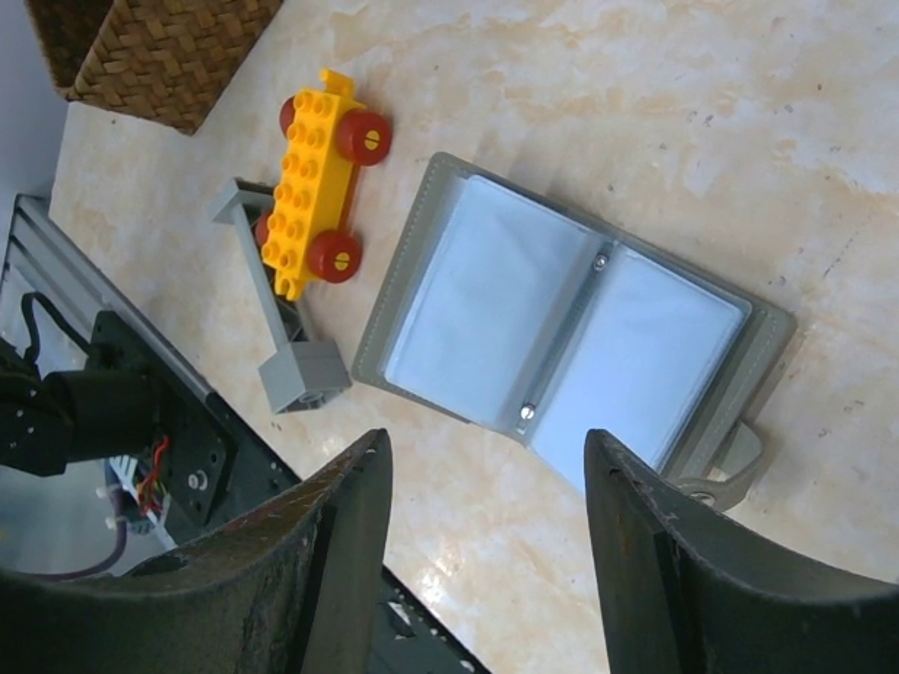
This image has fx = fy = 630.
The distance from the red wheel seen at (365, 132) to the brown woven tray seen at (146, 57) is 0.156 metres.
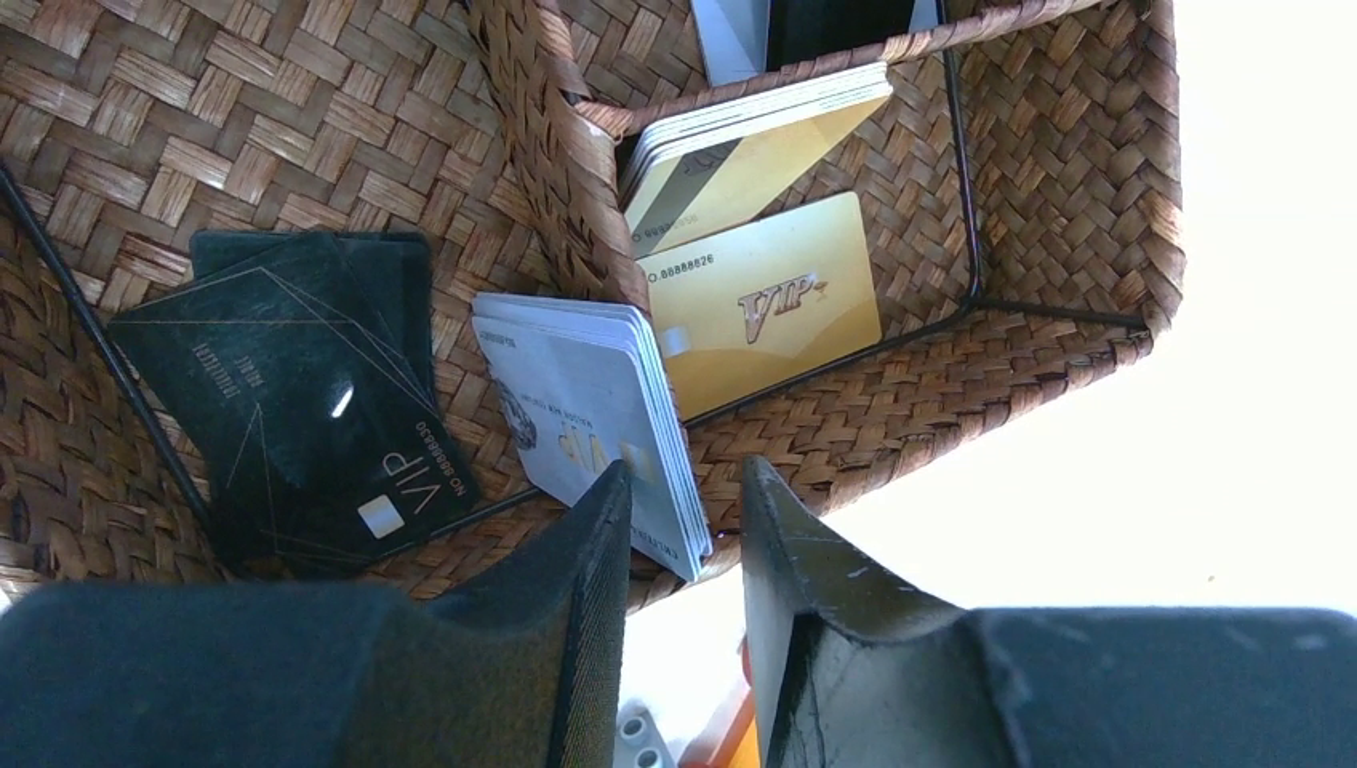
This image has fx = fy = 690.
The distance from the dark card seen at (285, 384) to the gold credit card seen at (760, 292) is 0.144 metres.
